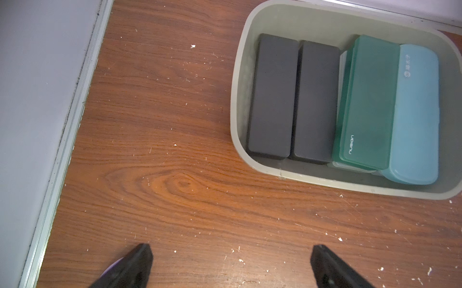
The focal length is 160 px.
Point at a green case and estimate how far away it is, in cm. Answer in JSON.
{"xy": [366, 110], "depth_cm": 24.9}
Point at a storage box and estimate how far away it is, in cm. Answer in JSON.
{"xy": [329, 25], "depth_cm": 27.1}
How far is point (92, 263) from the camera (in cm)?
24.9
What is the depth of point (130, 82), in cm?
29.7
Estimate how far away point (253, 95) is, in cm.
26.8
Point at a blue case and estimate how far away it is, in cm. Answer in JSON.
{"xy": [413, 168], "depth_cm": 24.3}
